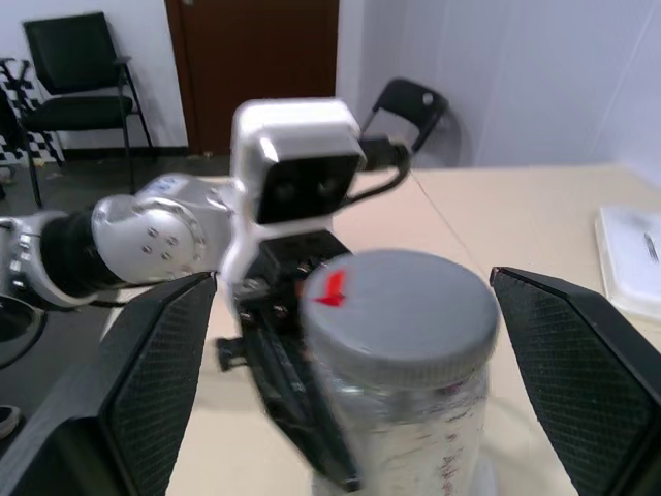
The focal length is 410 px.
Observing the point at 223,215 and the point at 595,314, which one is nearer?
the point at 595,314

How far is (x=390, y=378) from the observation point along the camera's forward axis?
0.271 ft

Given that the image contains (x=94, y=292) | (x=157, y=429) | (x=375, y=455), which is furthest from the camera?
(x=94, y=292)

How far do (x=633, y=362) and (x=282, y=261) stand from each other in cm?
12.4

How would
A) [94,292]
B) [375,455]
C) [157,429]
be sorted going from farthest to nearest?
[94,292], [375,455], [157,429]

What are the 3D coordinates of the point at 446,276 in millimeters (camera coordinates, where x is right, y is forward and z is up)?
(31, 102, -8)

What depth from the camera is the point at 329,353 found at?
0.089 meters

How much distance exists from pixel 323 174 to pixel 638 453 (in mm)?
122

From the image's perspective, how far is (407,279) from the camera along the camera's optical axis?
0.101m

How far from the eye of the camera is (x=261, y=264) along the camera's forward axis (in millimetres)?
177

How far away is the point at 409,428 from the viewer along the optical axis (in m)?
0.089

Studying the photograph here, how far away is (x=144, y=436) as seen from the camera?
64 mm

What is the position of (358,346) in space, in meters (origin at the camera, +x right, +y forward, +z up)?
(0.007, 0.083, -0.021)

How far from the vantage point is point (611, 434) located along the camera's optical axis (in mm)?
63

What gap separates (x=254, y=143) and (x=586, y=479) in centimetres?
12.8

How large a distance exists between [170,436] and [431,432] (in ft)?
0.180

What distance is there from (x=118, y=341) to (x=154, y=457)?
2.0 centimetres

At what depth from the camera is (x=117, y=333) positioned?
69 mm

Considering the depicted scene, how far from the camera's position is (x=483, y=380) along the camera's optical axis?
0.306ft

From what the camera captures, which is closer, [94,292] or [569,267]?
[94,292]

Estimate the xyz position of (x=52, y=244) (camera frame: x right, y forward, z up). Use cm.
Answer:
(-16.2, 24.4, 0.0)

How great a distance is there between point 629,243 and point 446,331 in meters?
0.510
